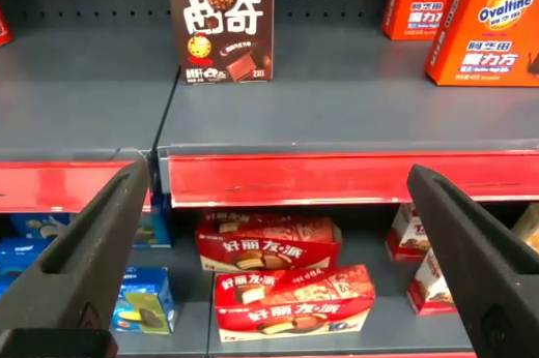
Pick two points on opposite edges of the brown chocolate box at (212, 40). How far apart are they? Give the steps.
True size ~ 8.8 cm
Endpoints: (176, 40), (272, 40)
Apparent size = 272 - 176 = 96 px
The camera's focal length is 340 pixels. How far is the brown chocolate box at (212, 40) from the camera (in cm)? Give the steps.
Depth = focal length * true size / apparent size = 340 * 8.8 / 96 = 31.2 cm
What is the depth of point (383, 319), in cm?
55.7
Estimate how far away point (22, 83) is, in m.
0.351
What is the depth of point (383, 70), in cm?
35.4
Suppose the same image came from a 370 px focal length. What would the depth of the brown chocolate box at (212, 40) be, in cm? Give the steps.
Depth = focal length * true size / apparent size = 370 * 8.8 / 96 = 33.9 cm
